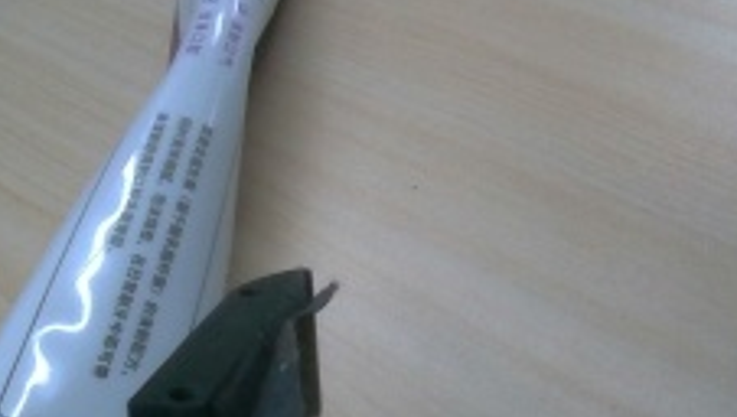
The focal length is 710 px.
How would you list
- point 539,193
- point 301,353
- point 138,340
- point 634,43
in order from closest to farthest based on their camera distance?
point 301,353 → point 138,340 → point 539,193 → point 634,43

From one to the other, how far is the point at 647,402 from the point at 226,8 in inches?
4.92

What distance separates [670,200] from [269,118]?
0.10 metres

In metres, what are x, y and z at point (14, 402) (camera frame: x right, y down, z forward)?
(-0.055, 0.031, 0.118)

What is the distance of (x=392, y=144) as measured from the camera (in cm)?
17.6

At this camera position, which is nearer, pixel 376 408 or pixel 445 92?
pixel 376 408

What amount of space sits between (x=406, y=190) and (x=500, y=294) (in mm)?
36

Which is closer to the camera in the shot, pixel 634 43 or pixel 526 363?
pixel 526 363

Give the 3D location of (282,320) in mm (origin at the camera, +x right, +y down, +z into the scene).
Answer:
(-10, 13, 82)

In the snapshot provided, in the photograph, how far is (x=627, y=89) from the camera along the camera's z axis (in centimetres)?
17.0

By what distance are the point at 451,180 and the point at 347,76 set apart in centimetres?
4.7

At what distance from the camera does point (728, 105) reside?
160 mm

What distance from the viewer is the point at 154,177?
0.459 ft

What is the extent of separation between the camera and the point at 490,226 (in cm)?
15.6

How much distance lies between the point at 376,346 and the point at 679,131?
0.09 meters

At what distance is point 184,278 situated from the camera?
0.14 metres

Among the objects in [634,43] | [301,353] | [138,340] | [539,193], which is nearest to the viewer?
[301,353]

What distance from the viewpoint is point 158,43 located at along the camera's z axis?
8.65 inches

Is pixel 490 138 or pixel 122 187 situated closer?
pixel 122 187

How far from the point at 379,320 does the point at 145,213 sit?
0.05 m

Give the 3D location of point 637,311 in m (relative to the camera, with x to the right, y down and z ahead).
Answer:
(0.054, 0.020, 0.136)

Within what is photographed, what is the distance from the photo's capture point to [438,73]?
0.613 ft

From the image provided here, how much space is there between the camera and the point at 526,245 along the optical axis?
0.493ft
